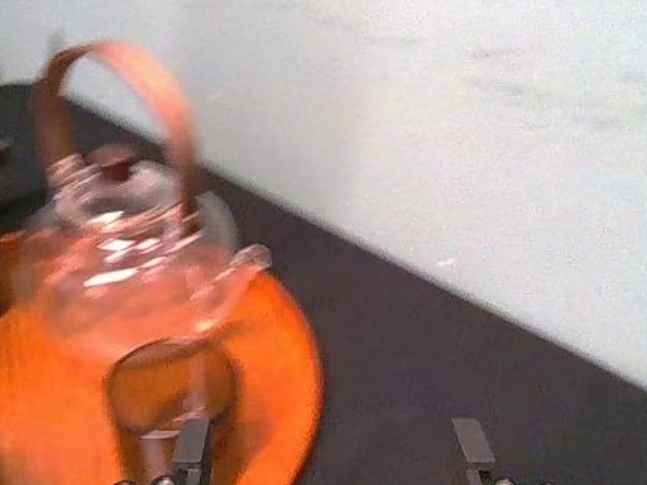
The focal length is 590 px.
Q: I'm trying to tell which is farther from the camera, point (388, 156) or point (514, 60).
A: Point (388, 156)
Q: Point (267, 275) from point (578, 233), distance? (Unit: centimeters)
A: 23.3 cm
Q: From the camera's point of view, which is nearer: point (267, 3) or point (578, 233)?
A: Point (578, 233)
